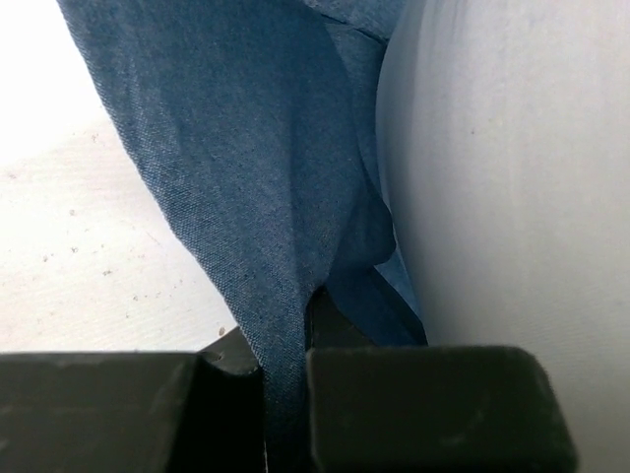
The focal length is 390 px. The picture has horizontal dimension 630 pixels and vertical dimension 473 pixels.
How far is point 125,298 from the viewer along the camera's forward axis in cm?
21.2

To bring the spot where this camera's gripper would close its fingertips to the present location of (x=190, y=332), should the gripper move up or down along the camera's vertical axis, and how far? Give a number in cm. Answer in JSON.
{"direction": "down", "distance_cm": 3.9}

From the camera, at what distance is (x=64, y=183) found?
0.20m

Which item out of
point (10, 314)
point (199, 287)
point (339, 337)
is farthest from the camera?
point (199, 287)

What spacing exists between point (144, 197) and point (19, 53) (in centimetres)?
8.8

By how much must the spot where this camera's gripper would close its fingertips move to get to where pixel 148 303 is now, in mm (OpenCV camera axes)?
(-91, 19, 70)

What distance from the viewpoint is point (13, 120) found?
0.607 ft

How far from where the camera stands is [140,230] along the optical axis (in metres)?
0.22

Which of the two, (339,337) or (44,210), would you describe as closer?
(339,337)

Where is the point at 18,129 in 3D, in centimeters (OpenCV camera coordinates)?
(-14.6, -5.5, 18.6)

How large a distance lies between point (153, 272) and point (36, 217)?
0.06 m

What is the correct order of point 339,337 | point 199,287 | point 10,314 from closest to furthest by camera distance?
1. point 339,337
2. point 10,314
3. point 199,287

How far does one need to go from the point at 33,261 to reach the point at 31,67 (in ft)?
0.32

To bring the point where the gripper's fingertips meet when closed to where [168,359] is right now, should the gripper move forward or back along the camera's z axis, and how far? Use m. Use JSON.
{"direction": "back", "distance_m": 0.116}

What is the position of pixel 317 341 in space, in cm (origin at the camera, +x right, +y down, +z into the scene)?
(0.0, 2.2, 8.4)

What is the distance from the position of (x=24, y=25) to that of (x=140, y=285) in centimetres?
14.3

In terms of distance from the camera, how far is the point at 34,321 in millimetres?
186

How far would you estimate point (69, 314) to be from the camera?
0.20m

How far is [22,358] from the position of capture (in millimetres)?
34

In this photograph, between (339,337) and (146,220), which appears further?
(146,220)

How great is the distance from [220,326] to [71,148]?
0.13 meters

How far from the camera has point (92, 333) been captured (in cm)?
20.1

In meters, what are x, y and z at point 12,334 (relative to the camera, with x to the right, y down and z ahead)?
(-0.145, 0.044, 0.180)

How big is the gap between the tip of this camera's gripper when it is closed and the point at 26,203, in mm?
146

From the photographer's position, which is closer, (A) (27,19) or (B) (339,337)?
(B) (339,337)

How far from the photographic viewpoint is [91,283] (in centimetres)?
20.2
